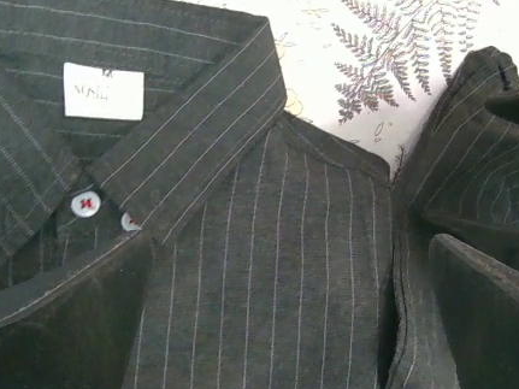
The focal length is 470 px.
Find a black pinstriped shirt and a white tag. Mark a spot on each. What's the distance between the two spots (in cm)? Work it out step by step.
Black pinstriped shirt: pixel (292, 351), depth ≈ 21.3 cm
White tag: pixel (104, 94), depth ≈ 21.0 cm
Offset in the image plane ≈ 14.2 cm
Depth offset = 21.3 − 21.0 = 0.3 cm
Distance = √(offset in the image plane² + depth offset²) = √(14.2² + 0.3²) = 14.2 cm
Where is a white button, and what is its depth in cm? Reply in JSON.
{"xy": [84, 205], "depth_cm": 20.0}
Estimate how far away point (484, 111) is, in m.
0.276
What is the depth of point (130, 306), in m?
0.125
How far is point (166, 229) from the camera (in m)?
0.199
